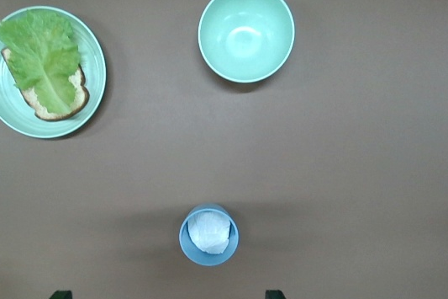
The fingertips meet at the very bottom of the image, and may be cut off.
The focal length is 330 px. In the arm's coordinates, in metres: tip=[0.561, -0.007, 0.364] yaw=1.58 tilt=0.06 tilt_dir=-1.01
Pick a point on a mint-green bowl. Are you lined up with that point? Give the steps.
Mint-green bowl: at (247, 24)
Where the gripper would land: (196, 184)
Error right in the picture: about 0.081 m
Error up in the picture: about 0.245 m
Picture right, in the arm's axes = (cos(yaw), sin(yaw)) = (cos(1.58), sin(1.58)) = (-0.009, 1.000)
Picture up, in the arm's axes = (-sin(yaw), cos(yaw)) = (-1.000, -0.009)
Move = error right * picture right + error up * picture up = 0.081 * (-0.009, 1.000) + 0.245 * (-1.000, -0.009) = (-0.246, 0.079) m
Goal = tip + move = (0.561, -0.007) + (-0.246, 0.079) = (0.315, 0.072) m
Distance to move = sqrt((-0.246)^2 + 0.079^2) = 0.258 m
Lined up (within 0.02 m)? 0.258 >= 0.02, so no
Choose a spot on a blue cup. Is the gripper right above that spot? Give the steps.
Blue cup: at (198, 256)
Where the gripper would land: (196, 184)
Error right in the picture: about 0.004 m
Error up in the picture: about -0.095 m
Picture right, in the arm's axes = (cos(yaw), sin(yaw)) = (cos(1.58), sin(1.58)) = (-0.009, 1.000)
Picture up, in the arm's axes = (-sin(yaw), cos(yaw)) = (-1.000, -0.009)
Move = error right * picture right + error up * picture up = 0.004 * (-0.009, 1.000) + (-0.095) * (-1.000, -0.009) = (0.095, 0.005) m
Goal = tip + move = (0.561, -0.007) + (0.095, 0.005) = (0.656, -0.002) m
Distance to move = sqrt(0.095^2 + 0.005^2) = 0.095 m
Lined up (within 0.02 m)? 0.095 >= 0.02, so no
